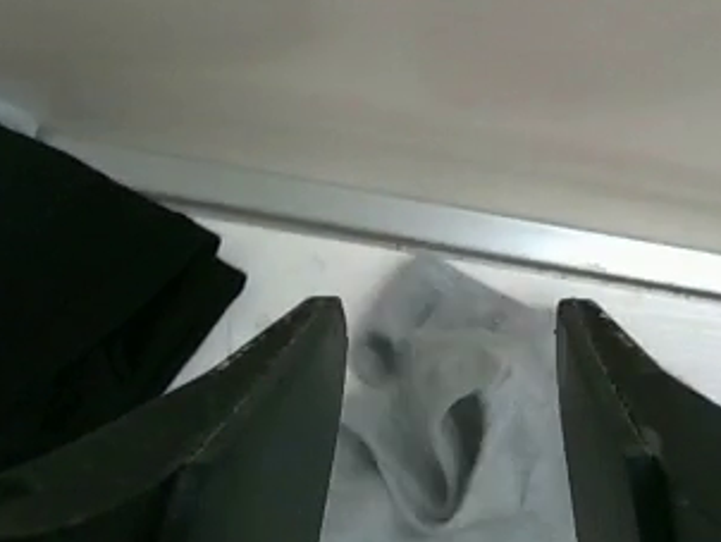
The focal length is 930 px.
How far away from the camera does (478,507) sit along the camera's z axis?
1.244 feet

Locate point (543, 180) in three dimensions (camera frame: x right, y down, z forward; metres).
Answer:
(0.084, -0.042, 0.422)

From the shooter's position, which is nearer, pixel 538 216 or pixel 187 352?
pixel 187 352

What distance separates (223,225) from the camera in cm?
43.3

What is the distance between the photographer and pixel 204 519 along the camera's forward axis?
8.5cm

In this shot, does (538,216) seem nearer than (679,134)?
No

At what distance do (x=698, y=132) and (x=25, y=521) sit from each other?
0.347 metres

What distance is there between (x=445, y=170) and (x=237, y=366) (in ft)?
1.065

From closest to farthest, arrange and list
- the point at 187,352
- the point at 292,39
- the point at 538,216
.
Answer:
1. the point at 292,39
2. the point at 187,352
3. the point at 538,216

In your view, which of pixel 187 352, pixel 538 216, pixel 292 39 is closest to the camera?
pixel 292 39

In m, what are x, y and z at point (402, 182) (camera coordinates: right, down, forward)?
(0.021, -0.042, 0.445)

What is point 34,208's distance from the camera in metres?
0.394

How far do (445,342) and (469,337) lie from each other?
11mm

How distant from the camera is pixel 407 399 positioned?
397 mm

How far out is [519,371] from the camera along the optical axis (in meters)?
0.403

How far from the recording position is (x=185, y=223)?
40.9 centimetres

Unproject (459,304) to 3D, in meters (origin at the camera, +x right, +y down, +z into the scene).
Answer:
(0.045, 0.015, 0.416)

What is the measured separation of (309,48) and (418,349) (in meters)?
0.135

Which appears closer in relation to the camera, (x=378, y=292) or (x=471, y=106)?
(x=471, y=106)

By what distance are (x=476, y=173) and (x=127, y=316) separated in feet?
0.536

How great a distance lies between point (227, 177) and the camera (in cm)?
44.5

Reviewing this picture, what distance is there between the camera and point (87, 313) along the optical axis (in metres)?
0.379

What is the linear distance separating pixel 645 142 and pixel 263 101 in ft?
0.545
